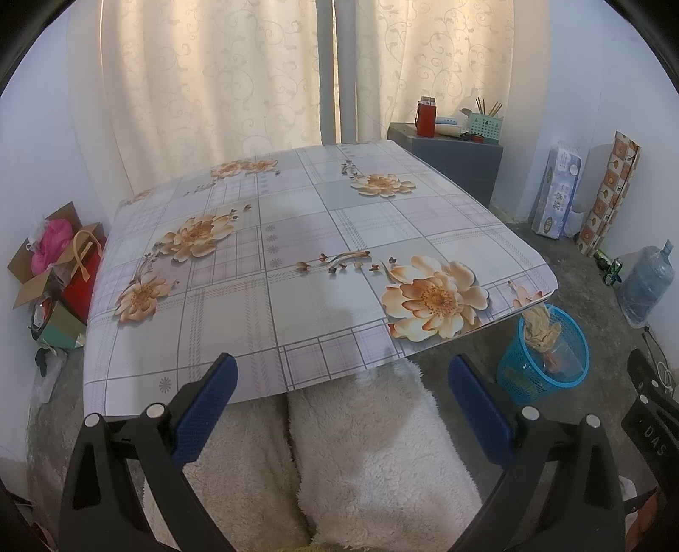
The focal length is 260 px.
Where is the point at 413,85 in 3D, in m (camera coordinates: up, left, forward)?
(0.907, -0.346, 0.912)

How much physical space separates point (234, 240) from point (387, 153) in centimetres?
36.5

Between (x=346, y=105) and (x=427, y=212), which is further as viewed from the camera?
(x=346, y=105)

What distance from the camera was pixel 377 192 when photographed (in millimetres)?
362

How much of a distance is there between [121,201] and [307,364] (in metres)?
0.649

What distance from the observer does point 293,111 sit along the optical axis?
896mm

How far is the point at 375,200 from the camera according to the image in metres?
0.347

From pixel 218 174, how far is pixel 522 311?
56.0 centimetres

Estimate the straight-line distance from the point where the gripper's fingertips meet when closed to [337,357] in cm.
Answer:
5.8

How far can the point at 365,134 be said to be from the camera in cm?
95.1

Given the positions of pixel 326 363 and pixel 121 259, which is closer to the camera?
pixel 326 363

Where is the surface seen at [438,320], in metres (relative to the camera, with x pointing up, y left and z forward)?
(-0.029, -0.082, 0.201)

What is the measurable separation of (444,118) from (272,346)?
1.166 metres

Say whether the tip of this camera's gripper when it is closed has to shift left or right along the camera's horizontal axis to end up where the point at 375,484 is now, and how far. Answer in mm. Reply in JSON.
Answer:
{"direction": "right", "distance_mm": 24}

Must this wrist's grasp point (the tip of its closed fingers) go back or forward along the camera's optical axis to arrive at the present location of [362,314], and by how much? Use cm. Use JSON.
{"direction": "forward", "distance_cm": 7.9}

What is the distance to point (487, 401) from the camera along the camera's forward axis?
68 mm

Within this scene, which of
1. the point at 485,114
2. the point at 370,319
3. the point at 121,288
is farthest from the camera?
the point at 485,114

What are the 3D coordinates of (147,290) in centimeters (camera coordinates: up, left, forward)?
(-0.7, 21.6, 24.1)

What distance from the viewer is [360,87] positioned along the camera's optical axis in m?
0.800

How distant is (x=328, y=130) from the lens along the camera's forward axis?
0.964m

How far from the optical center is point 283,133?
0.942m

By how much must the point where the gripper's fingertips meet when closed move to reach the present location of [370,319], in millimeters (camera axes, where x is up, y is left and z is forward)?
(7, -26, 74)

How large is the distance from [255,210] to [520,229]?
124.2cm

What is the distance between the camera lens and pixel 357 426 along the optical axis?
16.1 cm

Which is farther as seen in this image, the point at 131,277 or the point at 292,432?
the point at 131,277

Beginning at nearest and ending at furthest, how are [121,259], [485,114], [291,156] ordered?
[121,259] → [291,156] → [485,114]

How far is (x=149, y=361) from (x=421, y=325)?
9.25 inches
